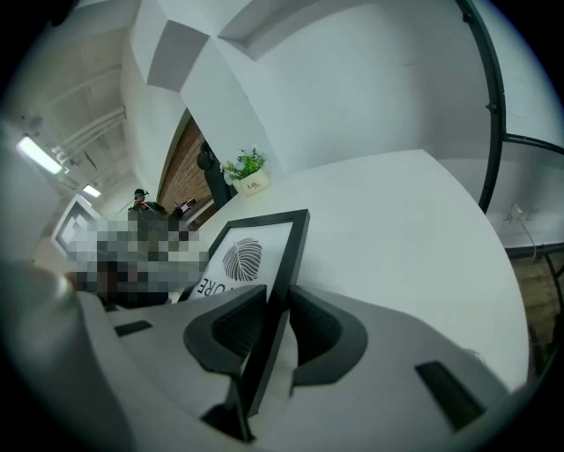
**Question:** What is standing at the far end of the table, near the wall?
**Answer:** A small potted plant.

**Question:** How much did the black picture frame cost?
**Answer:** I can't tell the frame's price from a photo.

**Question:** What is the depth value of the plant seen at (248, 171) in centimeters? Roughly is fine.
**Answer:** roughly 48 cm

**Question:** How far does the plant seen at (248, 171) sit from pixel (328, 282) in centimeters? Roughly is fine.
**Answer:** roughly 47 cm

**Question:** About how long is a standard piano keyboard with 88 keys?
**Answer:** A standard 88-key piano keyboard is roughly 1.2 metres long.

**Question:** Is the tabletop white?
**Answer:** Yes, it is.

